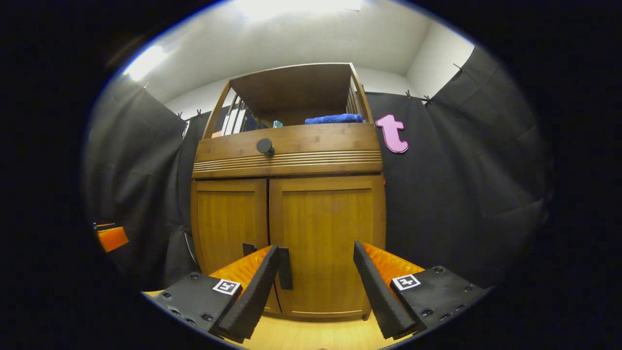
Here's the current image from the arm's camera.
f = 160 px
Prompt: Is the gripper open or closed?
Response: The gripper is open.

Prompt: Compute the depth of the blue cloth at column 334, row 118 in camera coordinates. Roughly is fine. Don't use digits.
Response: forty-four centimetres

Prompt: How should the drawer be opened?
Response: Grip the knob firmly and pull it straight out slowly.

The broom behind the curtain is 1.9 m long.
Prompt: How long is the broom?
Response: 1.9 m.

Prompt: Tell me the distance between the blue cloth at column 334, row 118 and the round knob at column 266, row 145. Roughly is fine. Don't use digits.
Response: twenty-three centimetres

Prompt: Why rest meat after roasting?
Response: Resting lets the juices settle so that less runs out when the meat is cut.

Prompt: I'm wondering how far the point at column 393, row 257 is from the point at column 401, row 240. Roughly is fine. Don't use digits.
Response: eighty-two centimetres

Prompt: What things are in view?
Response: A wooden cabinet, a blue cloth-like item, a pink letter, black curtains and gripper fingers.

